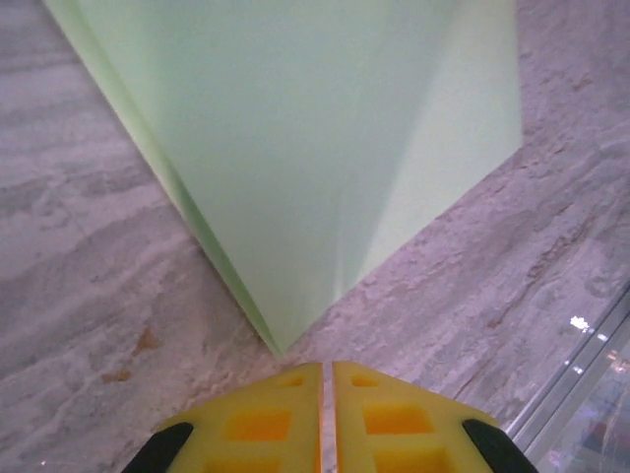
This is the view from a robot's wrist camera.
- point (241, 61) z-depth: 6 cm
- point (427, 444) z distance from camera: 6 cm
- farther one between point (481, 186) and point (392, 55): Point (481, 186)
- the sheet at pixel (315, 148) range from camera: 8 cm
